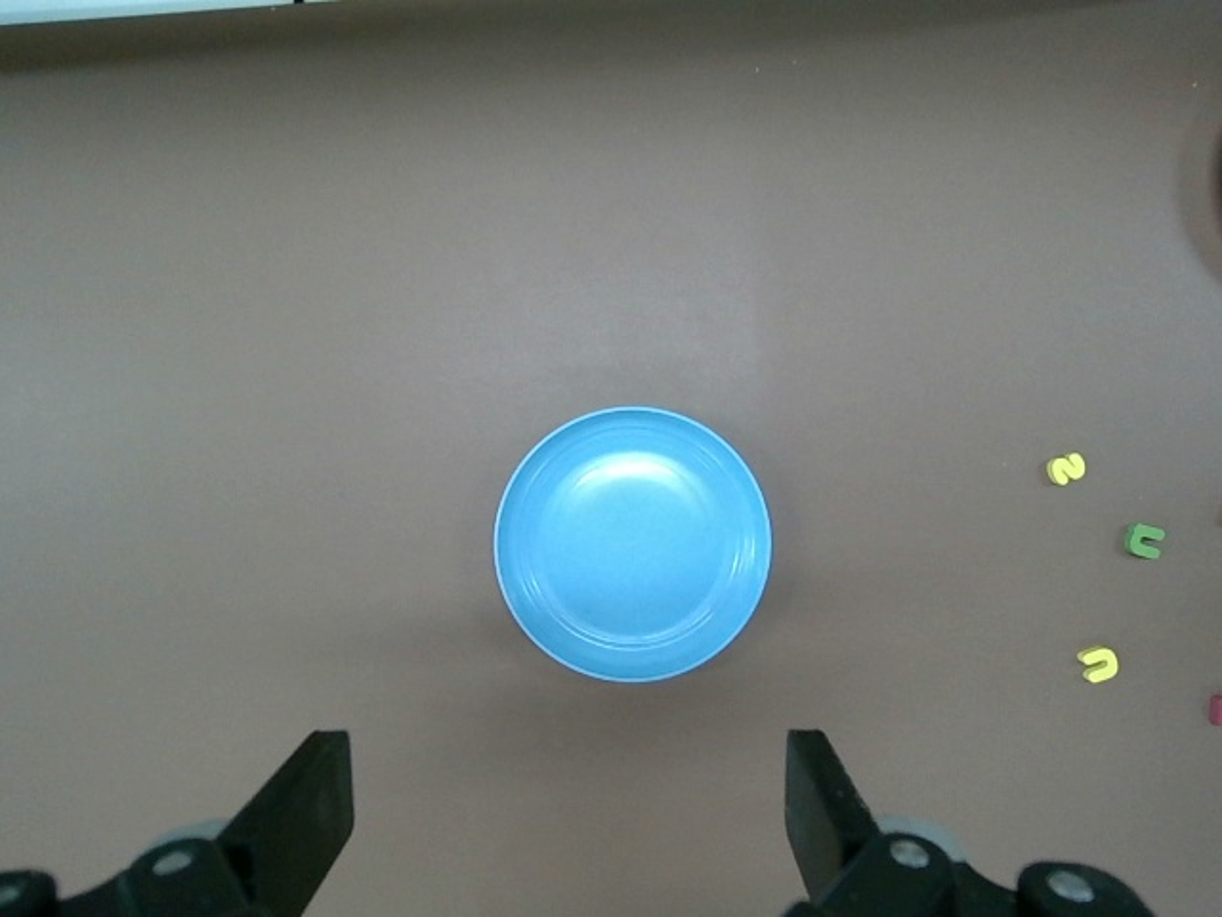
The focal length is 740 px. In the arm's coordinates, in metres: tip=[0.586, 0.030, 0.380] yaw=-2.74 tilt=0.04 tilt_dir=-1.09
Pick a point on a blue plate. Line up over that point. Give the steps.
Blue plate: at (634, 533)
Where the gripper would land: (606, 528)
Gap right in the picture: about 0.021 m
Gap up in the picture: about -0.005 m
Picture right, in the arm's axes = (cos(yaw), sin(yaw)) = (cos(-2.74), sin(-2.74)) = (-0.920, -0.391)
Picture up, in the arm's axes = (-sin(yaw), cos(yaw)) = (0.391, -0.920)
Move = gap right * picture right + gap up * picture up = 0.021 * (-0.920, -0.391) + (-0.005) * (0.391, -0.920) = (-0.021, -0.004) m
Goal = tip + move = (0.586, 0.030) + (-0.021, -0.004) = (0.565, 0.026) m
Distance to move = sqrt((-0.021)^2 + (-0.004)^2) = 0.021 m
Already lined up (within 0.02 m)? 0.021 >= 0.02, so no
